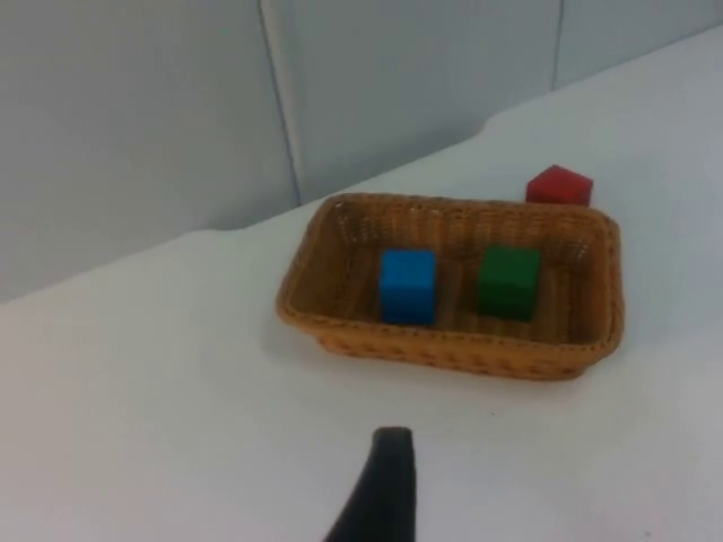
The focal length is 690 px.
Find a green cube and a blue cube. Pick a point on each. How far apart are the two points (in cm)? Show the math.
Green cube: pixel (511, 268), depth ≈ 62.0 cm
Blue cube: pixel (408, 273), depth ≈ 62.5 cm
Offset in the image plane ≈ 9.2 cm
Depth offset = 62.5 - 62.0 = 0.5 cm
Straight-line distance = √(offset in the image plane² + depth offset²) = √(9.2² + 0.5²) = 9.2 cm
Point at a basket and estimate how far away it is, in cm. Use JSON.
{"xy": [328, 296], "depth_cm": 67.5}
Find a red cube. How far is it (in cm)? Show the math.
Position in the image: (558, 185)
Edges: (529, 182), (592, 187)
Apparent span = √((592 - 529)² + (187 - 182)²) = 63 px
True span ≈ 6.4 cm
Distance = focal length · true span / apparent span = 690 · 6.4 / 63 = 70.1 cm
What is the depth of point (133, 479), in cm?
56.3
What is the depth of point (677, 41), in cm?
104.6
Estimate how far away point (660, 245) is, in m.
0.721
